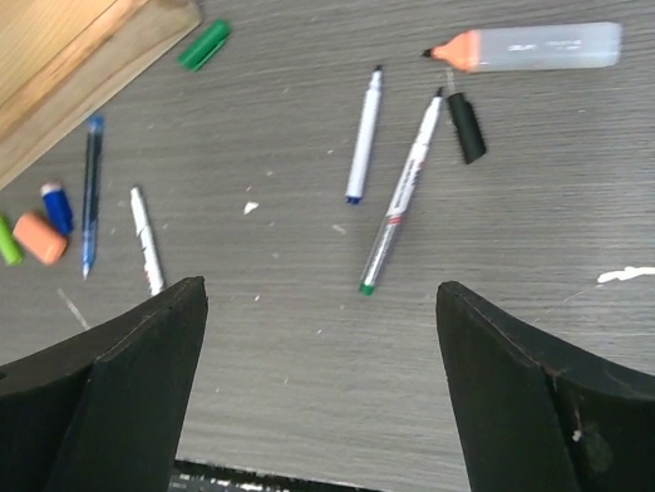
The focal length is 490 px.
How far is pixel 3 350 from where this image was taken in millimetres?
419

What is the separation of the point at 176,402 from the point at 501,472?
0.251 feet

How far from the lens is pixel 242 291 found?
348mm

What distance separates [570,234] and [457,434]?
143 mm

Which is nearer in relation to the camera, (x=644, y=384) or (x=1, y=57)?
(x=644, y=384)

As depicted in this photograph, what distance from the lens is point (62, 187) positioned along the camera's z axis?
15.10 inches

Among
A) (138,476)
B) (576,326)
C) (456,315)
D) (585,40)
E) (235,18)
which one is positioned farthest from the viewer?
(235,18)

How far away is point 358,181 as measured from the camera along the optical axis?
30.8 cm

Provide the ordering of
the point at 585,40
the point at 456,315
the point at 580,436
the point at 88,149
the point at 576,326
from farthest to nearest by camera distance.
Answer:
1. the point at 88,149
2. the point at 576,326
3. the point at 585,40
4. the point at 456,315
5. the point at 580,436

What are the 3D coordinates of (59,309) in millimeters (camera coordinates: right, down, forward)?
(-216, 51, 397)

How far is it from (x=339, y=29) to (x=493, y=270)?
179 mm

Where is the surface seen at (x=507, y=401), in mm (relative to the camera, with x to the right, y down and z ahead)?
(34, 29, 93)

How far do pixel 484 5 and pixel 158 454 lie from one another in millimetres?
286

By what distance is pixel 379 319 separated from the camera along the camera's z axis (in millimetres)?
321

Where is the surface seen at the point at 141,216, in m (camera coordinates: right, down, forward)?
(-0.137, -0.022, 0.360)

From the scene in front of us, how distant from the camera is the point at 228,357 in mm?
356

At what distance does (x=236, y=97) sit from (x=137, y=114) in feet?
0.27

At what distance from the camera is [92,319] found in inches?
15.29

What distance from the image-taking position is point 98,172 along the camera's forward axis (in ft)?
1.21

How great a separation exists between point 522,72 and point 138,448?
0.904 feet

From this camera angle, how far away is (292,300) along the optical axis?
1.108 ft

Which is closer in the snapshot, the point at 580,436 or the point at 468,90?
the point at 580,436

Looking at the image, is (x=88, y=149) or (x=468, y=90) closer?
(x=468, y=90)
